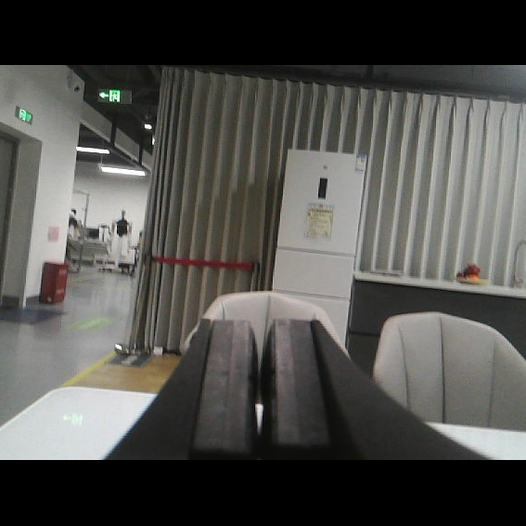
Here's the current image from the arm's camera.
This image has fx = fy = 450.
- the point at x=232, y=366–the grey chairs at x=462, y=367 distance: 1.40 metres
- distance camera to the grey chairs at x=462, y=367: 1.34 metres
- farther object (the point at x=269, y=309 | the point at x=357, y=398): the point at x=269, y=309
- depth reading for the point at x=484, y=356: 1.33 metres
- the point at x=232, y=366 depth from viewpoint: 0.09 metres
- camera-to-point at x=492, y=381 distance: 1.31 metres
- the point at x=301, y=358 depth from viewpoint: 0.10 metres
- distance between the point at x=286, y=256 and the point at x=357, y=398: 3.00 metres
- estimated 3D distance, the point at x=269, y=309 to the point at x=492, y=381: 0.66 metres
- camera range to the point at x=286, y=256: 3.08 metres
